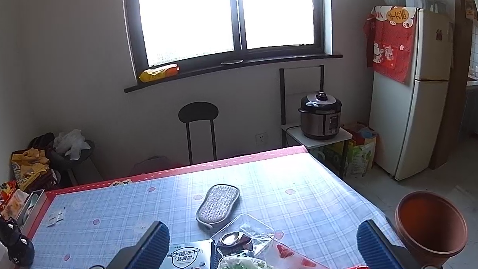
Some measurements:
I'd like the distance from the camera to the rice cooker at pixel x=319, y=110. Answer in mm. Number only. 1397
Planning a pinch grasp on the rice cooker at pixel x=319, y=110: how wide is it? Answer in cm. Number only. 25.6
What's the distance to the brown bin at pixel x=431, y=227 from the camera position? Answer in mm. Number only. 631
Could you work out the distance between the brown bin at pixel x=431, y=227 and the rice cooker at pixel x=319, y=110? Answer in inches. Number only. 37.8
